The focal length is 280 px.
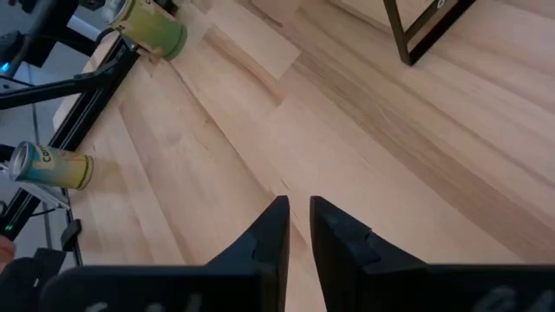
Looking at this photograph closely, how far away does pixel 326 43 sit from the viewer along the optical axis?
1.001ft

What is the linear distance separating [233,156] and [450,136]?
22.1cm

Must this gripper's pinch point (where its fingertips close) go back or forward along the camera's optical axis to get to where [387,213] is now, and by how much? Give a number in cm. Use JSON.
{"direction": "forward", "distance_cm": 12.3}

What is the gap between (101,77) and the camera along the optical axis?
0.51m

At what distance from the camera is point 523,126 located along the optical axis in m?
0.20

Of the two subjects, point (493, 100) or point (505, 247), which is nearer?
point (505, 247)

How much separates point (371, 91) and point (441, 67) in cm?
5.9

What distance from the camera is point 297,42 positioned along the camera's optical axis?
327mm

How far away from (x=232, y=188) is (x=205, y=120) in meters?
0.11

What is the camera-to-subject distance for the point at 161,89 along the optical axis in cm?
45.4

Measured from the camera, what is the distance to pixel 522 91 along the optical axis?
8.03 inches

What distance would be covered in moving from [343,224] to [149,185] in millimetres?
389

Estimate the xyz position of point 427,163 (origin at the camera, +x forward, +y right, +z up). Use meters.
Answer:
(0.225, 0.123, -0.004)

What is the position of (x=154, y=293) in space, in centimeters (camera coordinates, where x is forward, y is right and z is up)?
(3.6, -1.5, -1.7)

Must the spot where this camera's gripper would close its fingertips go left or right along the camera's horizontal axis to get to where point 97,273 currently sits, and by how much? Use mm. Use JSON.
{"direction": "left", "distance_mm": 33}

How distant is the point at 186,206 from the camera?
1.181 ft

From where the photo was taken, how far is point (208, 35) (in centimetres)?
42.1

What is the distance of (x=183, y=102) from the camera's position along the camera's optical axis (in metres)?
0.41

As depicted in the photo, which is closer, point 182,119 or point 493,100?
point 493,100

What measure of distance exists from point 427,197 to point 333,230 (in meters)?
0.18

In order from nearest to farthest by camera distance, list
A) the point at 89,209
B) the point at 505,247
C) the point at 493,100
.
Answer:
the point at 505,247 < the point at 493,100 < the point at 89,209

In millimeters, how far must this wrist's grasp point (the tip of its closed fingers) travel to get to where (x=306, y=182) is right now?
171

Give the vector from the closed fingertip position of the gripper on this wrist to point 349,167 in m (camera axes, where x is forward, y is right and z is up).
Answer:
(0.149, 0.058, 0.010)

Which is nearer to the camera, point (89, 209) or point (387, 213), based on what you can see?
point (387, 213)

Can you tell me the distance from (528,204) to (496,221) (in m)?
0.02

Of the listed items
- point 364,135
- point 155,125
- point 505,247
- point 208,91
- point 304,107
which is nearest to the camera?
point 505,247

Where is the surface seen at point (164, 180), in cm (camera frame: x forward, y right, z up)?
(39.5, -15.4, -3.1)
